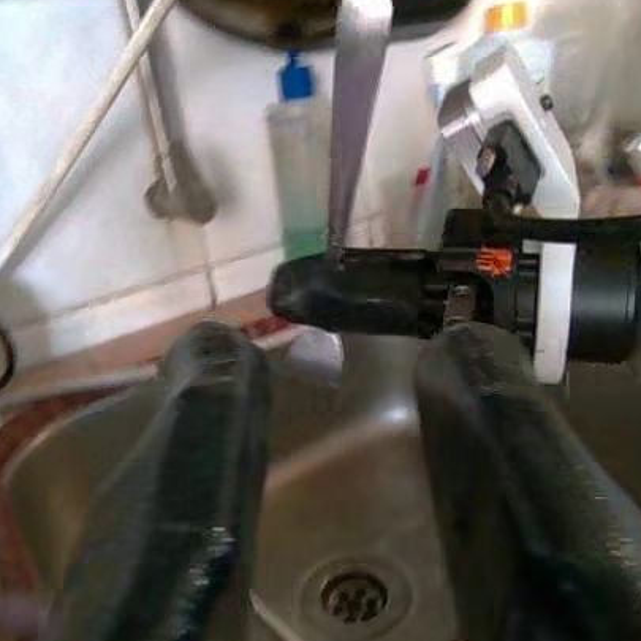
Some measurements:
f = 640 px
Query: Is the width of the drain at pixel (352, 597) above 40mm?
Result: Yes.
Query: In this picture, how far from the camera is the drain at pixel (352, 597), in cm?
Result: 48.7cm.
